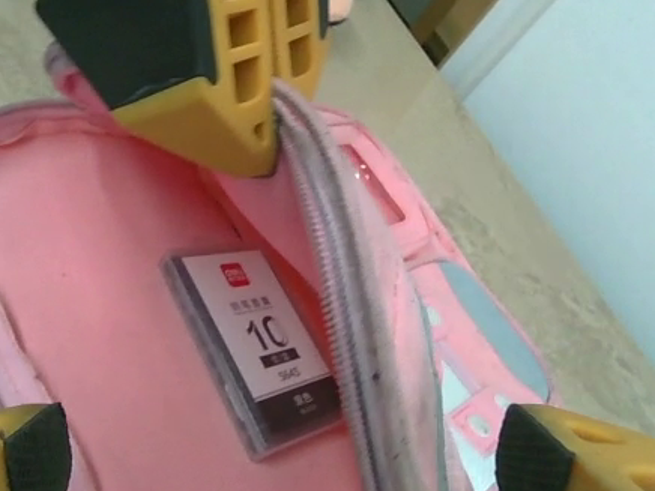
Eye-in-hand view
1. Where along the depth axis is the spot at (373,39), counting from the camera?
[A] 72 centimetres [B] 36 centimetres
A
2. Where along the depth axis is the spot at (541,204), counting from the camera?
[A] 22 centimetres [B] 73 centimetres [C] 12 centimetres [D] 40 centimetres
B
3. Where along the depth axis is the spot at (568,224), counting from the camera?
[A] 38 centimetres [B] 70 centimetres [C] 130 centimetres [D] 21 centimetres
B
